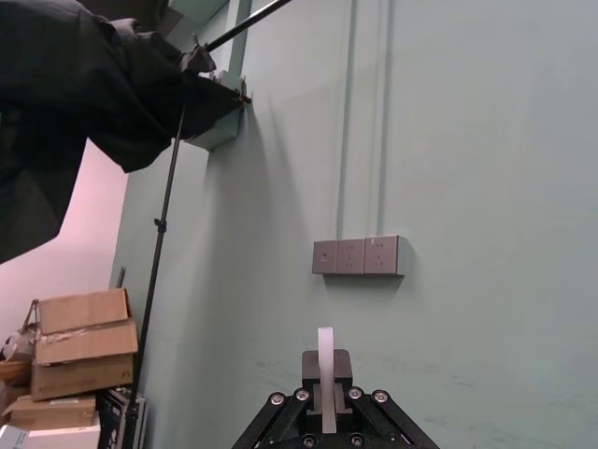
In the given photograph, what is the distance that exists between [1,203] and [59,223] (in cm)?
15.9

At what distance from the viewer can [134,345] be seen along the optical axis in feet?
5.65

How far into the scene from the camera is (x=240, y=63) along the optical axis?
1.59m

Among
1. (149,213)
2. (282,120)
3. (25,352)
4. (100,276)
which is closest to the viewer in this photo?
(282,120)

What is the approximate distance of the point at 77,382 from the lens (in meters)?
1.62

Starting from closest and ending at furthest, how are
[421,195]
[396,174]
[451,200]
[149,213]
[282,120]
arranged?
1. [451,200]
2. [421,195]
3. [396,174]
4. [282,120]
5. [149,213]

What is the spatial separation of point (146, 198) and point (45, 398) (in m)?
1.16

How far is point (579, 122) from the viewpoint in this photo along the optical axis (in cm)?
61.5

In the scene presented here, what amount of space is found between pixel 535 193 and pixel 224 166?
118.2 cm

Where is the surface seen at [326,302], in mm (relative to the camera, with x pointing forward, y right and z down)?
(973, 63, 191)

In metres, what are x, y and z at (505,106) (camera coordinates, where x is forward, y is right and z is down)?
(0.713, 0.395, -0.243)

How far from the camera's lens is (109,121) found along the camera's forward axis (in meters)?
1.15

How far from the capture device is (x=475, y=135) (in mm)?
747

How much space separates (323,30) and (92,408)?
175.2 cm

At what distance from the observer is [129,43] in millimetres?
1073

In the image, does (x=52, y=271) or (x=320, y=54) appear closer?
(x=320, y=54)

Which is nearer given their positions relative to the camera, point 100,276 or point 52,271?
point 52,271

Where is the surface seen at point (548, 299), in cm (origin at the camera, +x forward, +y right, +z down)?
(60.1, 40.6, 11.4)

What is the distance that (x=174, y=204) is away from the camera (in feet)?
6.20

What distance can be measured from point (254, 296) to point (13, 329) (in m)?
1.88

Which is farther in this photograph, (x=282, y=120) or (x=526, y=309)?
(x=282, y=120)

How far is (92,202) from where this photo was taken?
2.45 meters

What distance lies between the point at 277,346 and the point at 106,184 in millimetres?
2016
